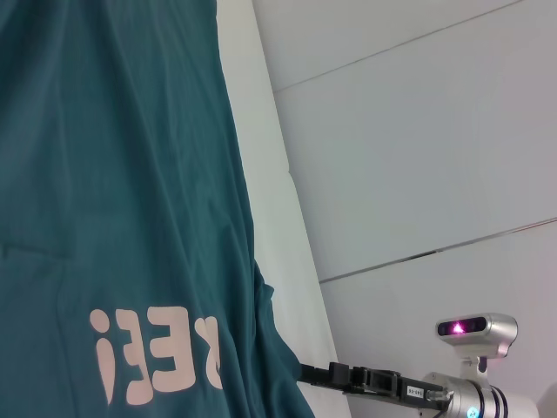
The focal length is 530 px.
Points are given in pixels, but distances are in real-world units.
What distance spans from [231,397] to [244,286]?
4.40 inches

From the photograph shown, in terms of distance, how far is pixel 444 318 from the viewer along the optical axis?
0.865m

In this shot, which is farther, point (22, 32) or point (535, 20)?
point (535, 20)

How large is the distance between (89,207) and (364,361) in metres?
0.685

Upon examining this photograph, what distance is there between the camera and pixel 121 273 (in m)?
0.325

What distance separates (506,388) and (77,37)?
77.4cm

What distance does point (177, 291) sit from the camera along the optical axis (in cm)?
36.6

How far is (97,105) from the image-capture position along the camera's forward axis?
356mm

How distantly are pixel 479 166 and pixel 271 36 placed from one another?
47.1 cm

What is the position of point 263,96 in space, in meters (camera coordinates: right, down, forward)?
(-0.017, -0.201, 0.916)

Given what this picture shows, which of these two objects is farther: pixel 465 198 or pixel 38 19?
pixel 465 198

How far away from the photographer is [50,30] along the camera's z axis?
305 millimetres

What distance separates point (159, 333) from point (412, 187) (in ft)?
2.177

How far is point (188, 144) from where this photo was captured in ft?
1.630

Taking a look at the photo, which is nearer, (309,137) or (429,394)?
(429,394)

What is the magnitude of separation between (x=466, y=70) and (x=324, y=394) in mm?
596

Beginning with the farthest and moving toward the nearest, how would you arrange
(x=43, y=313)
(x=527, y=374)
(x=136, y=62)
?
(x=527, y=374), (x=136, y=62), (x=43, y=313)

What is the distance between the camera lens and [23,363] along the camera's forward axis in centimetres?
22.5

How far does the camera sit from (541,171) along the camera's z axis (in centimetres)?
85.9

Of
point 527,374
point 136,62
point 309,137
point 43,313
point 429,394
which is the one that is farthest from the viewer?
point 309,137

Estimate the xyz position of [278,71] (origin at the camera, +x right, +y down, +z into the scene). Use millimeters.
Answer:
(9, -275, 1038)

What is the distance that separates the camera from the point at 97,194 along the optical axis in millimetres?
324

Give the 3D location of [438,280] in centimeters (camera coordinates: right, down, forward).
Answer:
(27.2, 11.3, 87.9)
